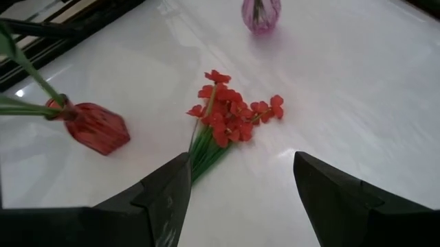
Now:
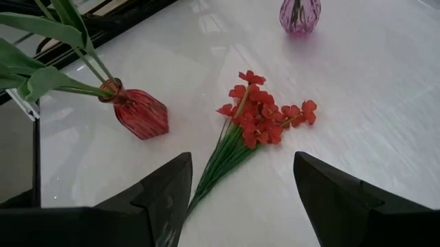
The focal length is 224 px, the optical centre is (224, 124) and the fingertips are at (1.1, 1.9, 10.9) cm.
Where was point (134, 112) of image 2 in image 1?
[88, 127]
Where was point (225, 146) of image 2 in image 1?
[198, 147]
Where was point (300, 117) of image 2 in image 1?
[268, 112]
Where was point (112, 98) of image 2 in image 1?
[59, 115]
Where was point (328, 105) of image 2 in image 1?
[295, 98]
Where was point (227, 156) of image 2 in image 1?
[200, 157]
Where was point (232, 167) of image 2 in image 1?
[207, 168]
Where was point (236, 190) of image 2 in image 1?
[215, 191]
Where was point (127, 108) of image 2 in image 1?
[79, 123]
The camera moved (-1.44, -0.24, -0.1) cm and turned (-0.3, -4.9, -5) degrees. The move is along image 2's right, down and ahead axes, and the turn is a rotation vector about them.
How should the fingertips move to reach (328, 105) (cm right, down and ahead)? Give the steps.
Same point in image 1: (295, 98)
Lens distortion: small
Without the rotation = (295, 98) rotated by (0.3, 4.9, 5) degrees = (319, 103)
Disparity in x = 319 - 328 = -9 px, too small to triangulate
Estimated depth ~ 31.9 cm
Right of the camera ~ 15.1 cm
Down from the camera ~ -2.8 cm
From the fingertips = (right, down, depth) - fingertips = (15.1, -2.8, 31.9) - (1.1, 1.9, 10.9) = (14.0, -4.7, 21.0) cm
Between the fingers? no
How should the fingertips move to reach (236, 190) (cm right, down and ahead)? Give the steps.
Same point in image 1: (215, 191)
Lens distortion: small
Without the rotation = (215, 191) rotated by (0.3, 4.9, 5) degrees = (228, 189)
Disparity in x = 228 - 236 = -8 px, too small to triangulate
Estimated depth ~ 30.4 cm
Right of the camera = (x - centre x) * depth / focal length = (236 - 224) * 30.4 / 224 = 1.6 cm
Down from the camera = (y - centre y) * depth / focal length = (190 - 124) * 30.4 / 224 = 9.0 cm
From the fingertips = (right, down, depth) - fingertips = (1.6, 9.0, 30.4) - (1.1, 1.9, 10.9) = (0.5, 7.1, 19.5) cm
Between the fingers? no
